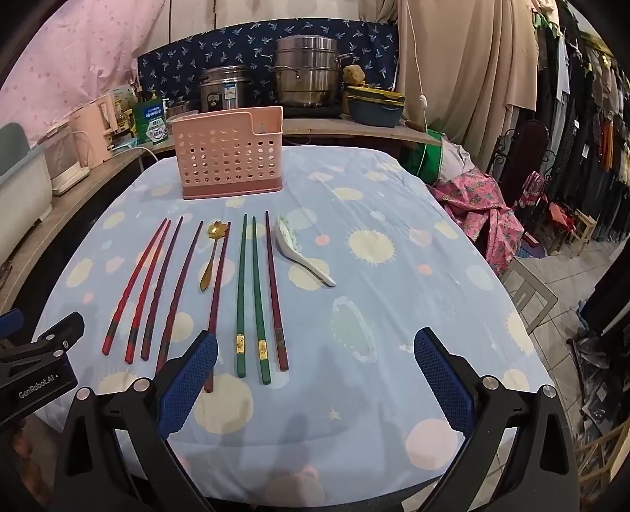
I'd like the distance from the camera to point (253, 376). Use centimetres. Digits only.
18.4

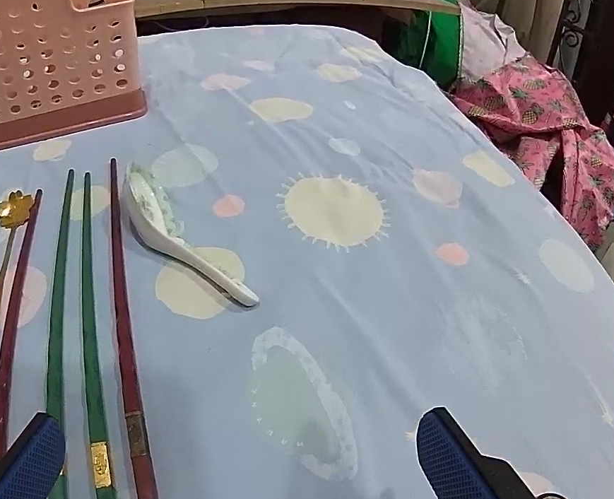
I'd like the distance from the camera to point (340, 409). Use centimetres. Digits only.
17.4

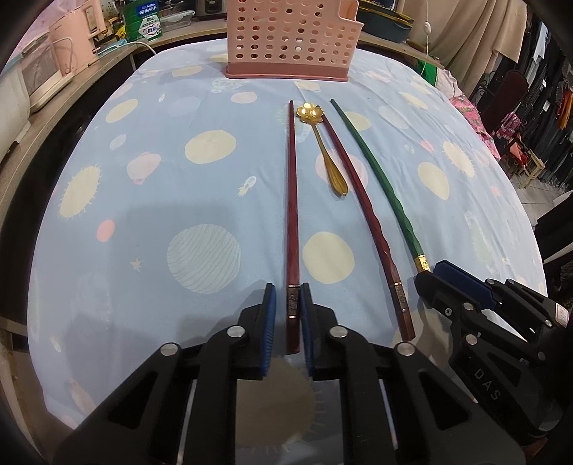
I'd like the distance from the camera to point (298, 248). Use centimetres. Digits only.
14.0

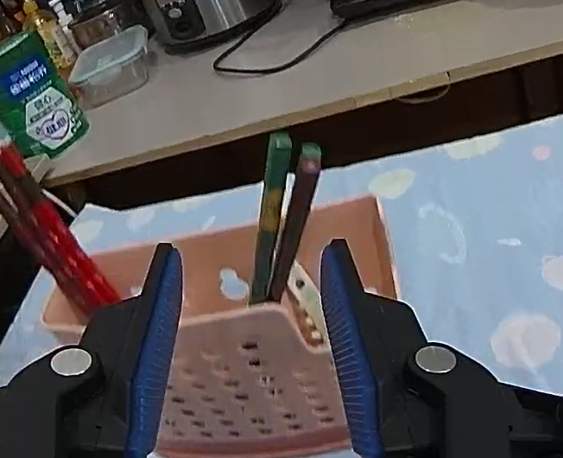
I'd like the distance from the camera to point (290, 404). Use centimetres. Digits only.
29.0

